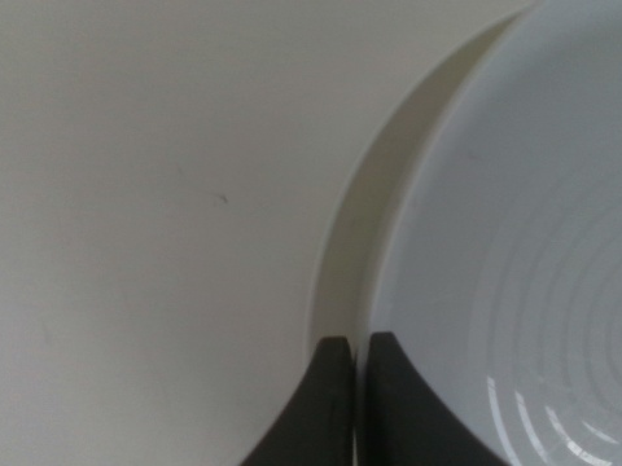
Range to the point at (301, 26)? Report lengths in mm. about 163 millimetres
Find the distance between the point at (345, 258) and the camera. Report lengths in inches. about 6.6 inches
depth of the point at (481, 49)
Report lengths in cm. about 17.7 centimetres
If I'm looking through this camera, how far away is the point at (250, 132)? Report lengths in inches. about 6.3 inches
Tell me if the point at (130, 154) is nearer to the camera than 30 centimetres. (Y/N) Y
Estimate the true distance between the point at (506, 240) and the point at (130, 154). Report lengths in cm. about 9.5 centimetres
